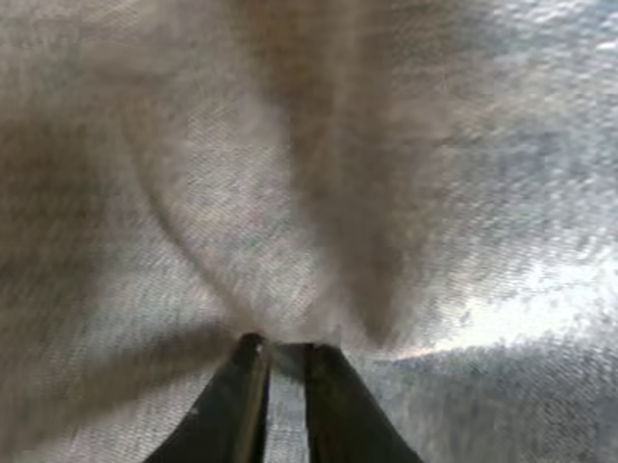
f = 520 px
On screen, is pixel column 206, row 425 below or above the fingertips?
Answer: below
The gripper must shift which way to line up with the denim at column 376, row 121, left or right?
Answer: right
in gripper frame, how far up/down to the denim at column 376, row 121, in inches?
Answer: up 1.3 in
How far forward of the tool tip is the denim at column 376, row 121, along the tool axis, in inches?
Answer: approximately 1.4 in
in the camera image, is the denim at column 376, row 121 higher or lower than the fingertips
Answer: higher
